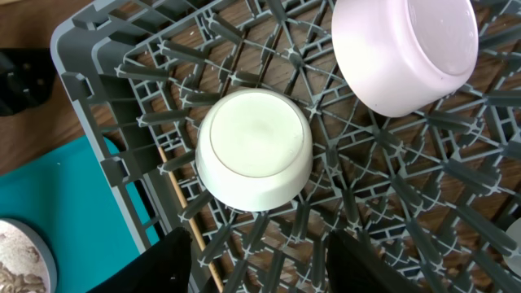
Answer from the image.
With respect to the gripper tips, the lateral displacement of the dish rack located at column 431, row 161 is 181 mm to the right.
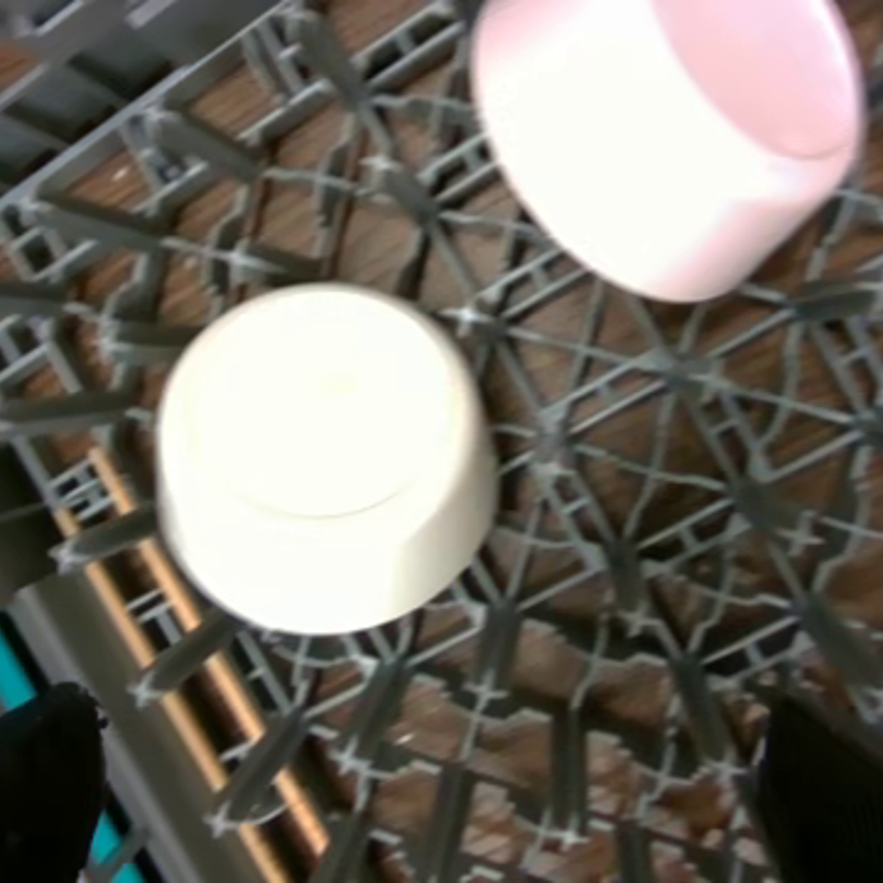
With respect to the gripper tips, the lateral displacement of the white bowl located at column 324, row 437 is 32 mm to the left.
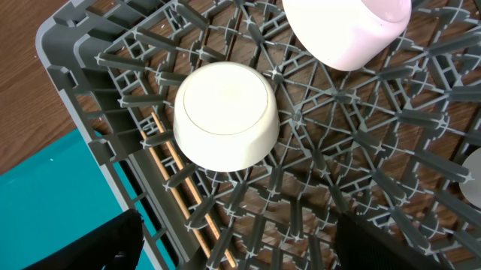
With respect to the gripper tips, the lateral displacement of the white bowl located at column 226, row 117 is 12 mm to the left.
